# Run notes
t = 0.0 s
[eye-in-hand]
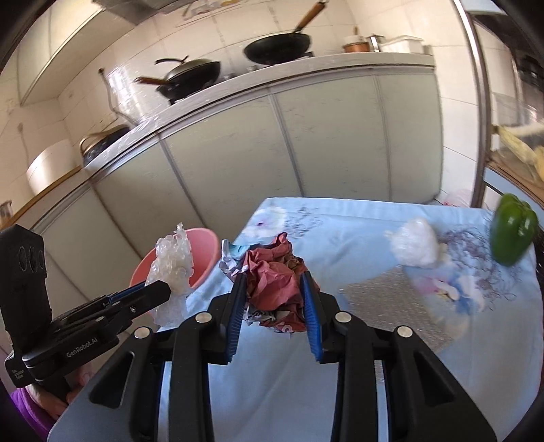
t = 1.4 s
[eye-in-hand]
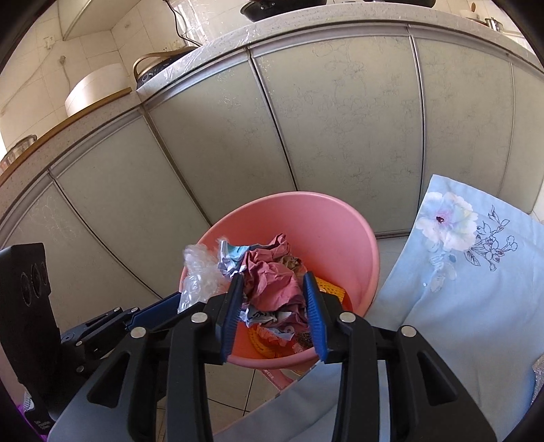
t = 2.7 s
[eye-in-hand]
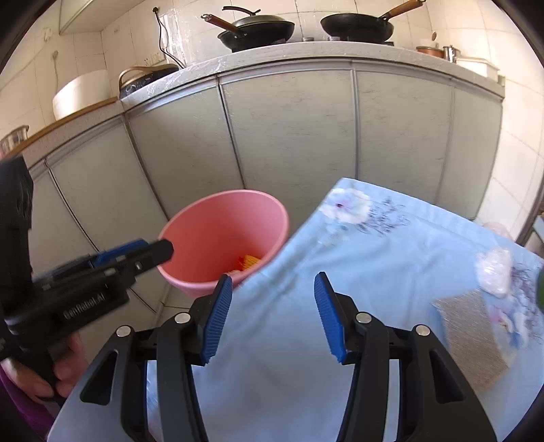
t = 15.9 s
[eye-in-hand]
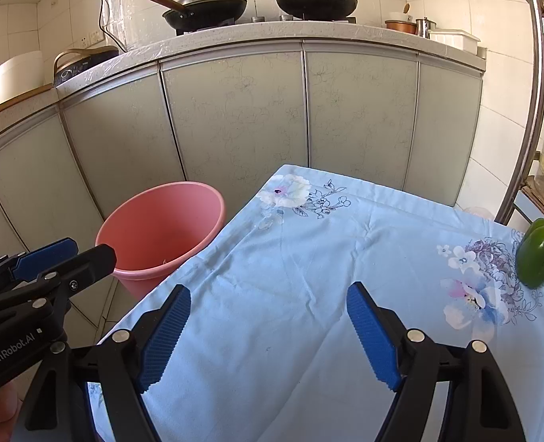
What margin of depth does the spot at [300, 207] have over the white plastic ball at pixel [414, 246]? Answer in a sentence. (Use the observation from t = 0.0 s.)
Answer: It's 18.7 cm deeper.
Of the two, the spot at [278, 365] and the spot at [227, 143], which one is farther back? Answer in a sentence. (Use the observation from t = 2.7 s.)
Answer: The spot at [227, 143] is further away.
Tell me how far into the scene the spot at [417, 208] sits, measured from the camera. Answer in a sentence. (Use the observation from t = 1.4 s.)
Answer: I'd estimate 57.2 cm.
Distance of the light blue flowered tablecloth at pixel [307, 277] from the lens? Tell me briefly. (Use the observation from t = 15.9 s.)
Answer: About 26.1 cm from the camera.
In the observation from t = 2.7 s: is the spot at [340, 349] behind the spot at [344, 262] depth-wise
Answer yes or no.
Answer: No.
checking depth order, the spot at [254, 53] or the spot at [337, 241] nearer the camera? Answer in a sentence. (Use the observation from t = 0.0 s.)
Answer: That would be the spot at [337, 241].
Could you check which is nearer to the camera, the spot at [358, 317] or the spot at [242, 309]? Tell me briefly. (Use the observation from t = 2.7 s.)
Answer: The spot at [358, 317], by the look of it.
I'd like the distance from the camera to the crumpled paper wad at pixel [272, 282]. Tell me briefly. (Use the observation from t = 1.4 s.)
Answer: 11.0 cm, roughly.
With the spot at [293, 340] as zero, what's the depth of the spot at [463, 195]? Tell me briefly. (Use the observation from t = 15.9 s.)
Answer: Roughly 69.5 cm farther from the camera.
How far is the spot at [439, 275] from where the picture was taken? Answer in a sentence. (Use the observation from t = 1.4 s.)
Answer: I'd say 13.9 cm.
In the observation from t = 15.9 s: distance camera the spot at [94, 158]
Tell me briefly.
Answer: Somewhere near 63.2 cm.
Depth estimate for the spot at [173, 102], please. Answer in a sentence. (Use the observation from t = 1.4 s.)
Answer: I'd say 48.2 cm.
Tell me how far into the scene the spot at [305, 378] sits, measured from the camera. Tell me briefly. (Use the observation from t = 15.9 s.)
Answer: 17.5 cm from the camera.
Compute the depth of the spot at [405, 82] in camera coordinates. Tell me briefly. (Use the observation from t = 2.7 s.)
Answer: Roughly 43.6 cm from the viewpoint.
